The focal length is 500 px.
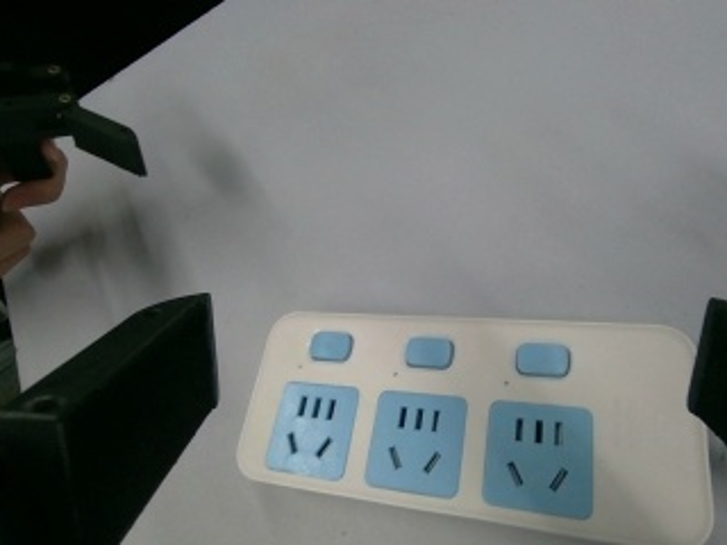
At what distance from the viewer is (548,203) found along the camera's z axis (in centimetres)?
23.3

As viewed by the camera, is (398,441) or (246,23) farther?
(246,23)

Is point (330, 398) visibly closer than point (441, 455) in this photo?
No

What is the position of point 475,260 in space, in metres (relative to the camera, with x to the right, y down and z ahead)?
(0.054, -0.006, 0.233)

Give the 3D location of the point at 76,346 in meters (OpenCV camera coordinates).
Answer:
(-0.170, 0.044, 0.306)

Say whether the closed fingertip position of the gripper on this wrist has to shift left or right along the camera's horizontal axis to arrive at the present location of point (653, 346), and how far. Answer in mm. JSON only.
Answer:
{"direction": "right", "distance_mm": 81}

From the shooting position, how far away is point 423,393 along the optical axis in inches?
7.19

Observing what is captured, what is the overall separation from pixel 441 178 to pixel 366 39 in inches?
5.57

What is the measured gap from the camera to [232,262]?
291mm

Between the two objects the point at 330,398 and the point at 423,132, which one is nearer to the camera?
the point at 330,398

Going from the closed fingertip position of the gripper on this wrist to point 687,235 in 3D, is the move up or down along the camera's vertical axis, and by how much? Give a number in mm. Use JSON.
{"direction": "up", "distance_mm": 23}

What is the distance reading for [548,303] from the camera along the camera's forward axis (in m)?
0.210

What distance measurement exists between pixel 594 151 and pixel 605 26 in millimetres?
90

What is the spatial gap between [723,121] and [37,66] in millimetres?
352

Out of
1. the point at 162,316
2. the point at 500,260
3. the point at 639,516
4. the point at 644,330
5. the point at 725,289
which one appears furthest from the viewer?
the point at 500,260

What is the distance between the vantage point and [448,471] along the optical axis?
16.7 centimetres

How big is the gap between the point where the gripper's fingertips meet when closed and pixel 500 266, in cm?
12.5

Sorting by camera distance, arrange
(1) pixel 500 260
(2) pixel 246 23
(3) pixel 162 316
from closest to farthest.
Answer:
(3) pixel 162 316 < (1) pixel 500 260 < (2) pixel 246 23

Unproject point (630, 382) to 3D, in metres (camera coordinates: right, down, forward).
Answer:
(0.089, 0.037, 0.158)

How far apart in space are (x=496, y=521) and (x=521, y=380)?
4.7 cm

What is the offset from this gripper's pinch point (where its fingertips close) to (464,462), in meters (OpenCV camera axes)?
(0.017, 0.058, 0.055)

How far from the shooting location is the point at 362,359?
0.198 m

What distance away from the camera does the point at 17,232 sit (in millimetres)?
295

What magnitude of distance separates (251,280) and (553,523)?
0.633ft

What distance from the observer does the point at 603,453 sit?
0.498ft

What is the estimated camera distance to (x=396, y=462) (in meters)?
0.175
